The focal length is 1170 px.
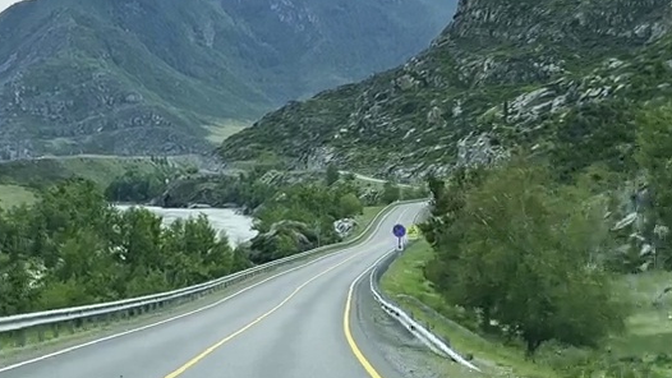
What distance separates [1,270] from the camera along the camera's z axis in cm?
6241

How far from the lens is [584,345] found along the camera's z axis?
163 ft

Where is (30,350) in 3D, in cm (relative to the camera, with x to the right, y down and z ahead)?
(-694, 370, 2621)

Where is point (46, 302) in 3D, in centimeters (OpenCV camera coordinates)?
(-1521, 603, 6073)

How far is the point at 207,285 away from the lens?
62.7 meters

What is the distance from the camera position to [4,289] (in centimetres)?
5964

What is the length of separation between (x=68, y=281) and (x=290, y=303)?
80.5ft

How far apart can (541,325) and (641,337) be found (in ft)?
43.3

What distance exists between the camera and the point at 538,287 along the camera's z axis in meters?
47.2

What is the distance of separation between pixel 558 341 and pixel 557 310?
16.3ft

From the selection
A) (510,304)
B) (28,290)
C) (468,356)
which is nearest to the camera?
(468,356)

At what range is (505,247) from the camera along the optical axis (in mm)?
48552

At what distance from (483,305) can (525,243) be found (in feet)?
17.7

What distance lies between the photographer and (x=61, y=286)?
212 ft

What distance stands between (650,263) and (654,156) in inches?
1426

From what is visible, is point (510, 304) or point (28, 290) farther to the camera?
point (28, 290)

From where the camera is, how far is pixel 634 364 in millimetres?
46585

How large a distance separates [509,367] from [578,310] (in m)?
20.8

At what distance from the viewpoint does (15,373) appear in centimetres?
1939

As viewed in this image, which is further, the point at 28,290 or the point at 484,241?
the point at 28,290

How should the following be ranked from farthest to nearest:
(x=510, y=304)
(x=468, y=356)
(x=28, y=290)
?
(x=28, y=290)
(x=510, y=304)
(x=468, y=356)

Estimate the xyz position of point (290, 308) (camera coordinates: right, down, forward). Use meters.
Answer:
(-1.92, 4.83, 48.34)
